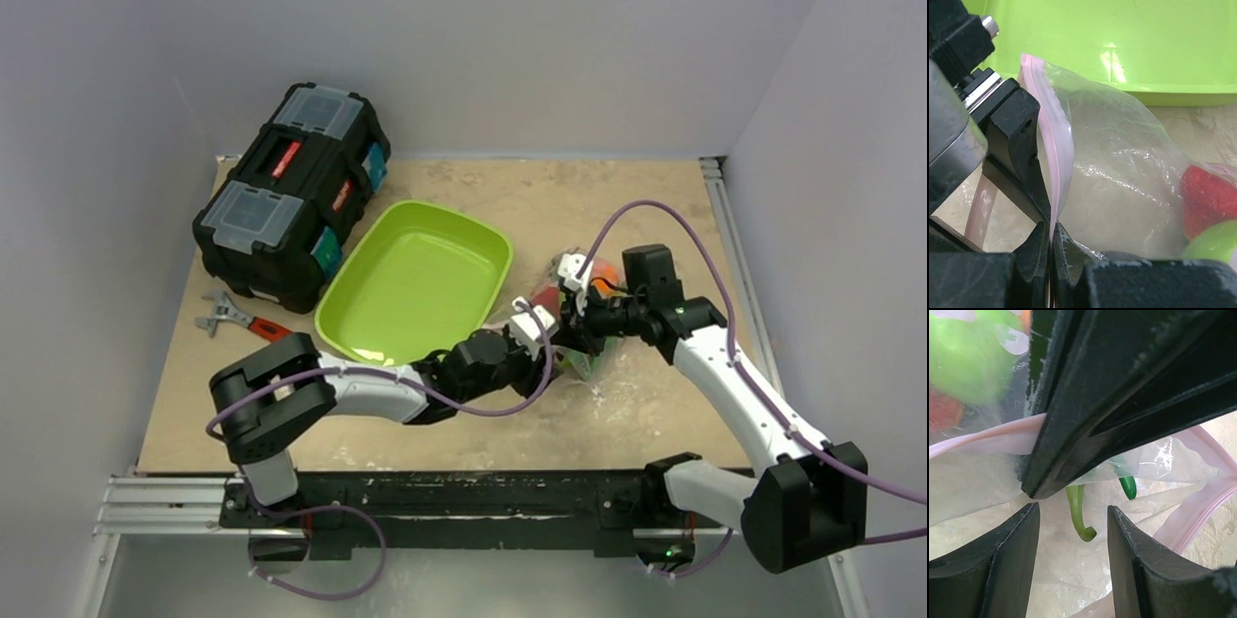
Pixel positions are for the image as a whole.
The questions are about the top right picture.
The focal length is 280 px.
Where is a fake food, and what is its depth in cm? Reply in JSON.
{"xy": [1208, 199], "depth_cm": 21.7}
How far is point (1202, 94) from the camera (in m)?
0.23
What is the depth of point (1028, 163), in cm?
14.3
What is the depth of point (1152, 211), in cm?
25.6
